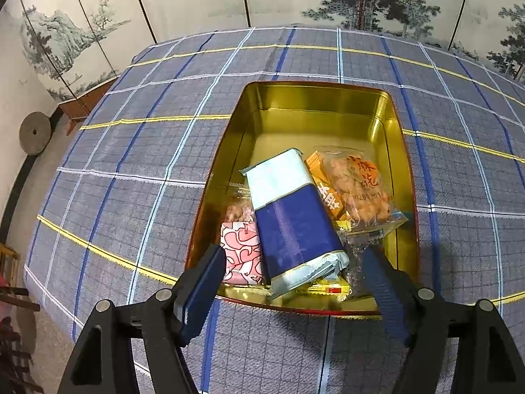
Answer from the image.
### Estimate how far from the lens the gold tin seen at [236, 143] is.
It's about 9.6 inches away.

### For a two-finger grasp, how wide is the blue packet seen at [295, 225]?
It measures about 2.1 inches.

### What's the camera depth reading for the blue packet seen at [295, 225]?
Roughly 6.5 inches.

